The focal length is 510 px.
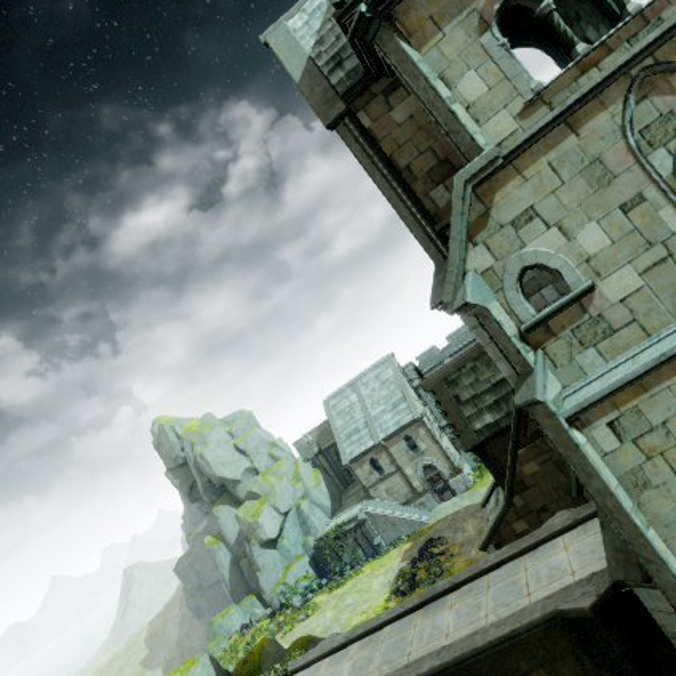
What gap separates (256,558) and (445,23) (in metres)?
46.4

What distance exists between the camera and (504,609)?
45.5 ft

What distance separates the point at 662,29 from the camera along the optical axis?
856cm

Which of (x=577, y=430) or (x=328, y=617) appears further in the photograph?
(x=328, y=617)

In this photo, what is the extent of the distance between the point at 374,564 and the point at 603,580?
32749mm

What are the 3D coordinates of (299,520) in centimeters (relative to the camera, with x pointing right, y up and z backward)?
(-368, -1736, -4936)

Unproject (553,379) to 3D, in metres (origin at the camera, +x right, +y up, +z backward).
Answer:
(4.05, -0.77, -9.68)

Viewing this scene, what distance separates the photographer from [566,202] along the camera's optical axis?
937 centimetres

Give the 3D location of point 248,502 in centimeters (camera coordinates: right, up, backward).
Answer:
(-860, -1575, -4947)

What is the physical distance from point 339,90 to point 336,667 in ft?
57.3

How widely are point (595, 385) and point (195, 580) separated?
71.2m

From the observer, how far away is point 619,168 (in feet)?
29.8

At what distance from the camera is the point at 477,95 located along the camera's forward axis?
964 centimetres

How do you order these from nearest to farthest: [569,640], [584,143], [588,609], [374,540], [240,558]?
[584,143], [588,609], [569,640], [374,540], [240,558]

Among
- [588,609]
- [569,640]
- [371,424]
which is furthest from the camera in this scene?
[371,424]

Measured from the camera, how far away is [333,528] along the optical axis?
150 feet

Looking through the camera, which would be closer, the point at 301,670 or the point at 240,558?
the point at 301,670

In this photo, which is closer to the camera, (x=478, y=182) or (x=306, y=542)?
(x=478, y=182)

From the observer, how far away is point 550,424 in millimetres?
9582

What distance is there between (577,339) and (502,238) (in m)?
2.33

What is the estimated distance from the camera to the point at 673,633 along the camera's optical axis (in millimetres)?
11216

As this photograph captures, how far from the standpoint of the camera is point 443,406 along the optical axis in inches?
857

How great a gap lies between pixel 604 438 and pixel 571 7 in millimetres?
13126
